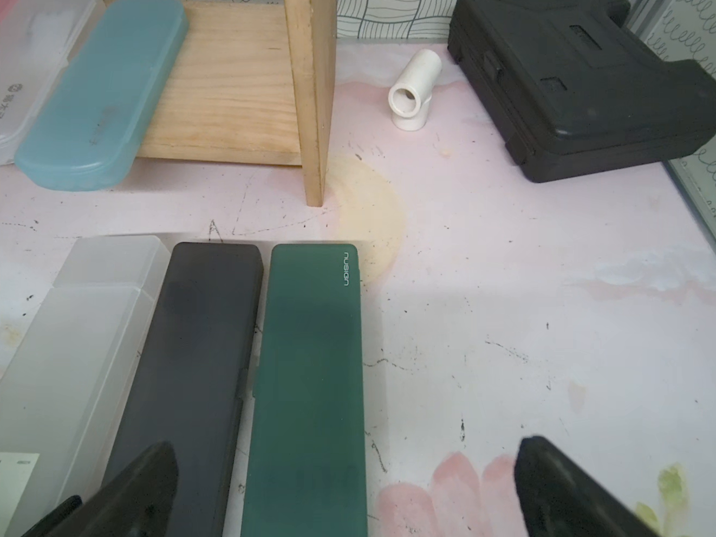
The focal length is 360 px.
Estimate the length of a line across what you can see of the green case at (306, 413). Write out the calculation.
Physical span ≈ 6.8 cm
Opposite edges: (254, 413), (363, 413)
Span in the image = 363 - 254 = 109 px
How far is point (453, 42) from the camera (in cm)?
44.4
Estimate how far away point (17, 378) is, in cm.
23.8
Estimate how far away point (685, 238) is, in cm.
32.9
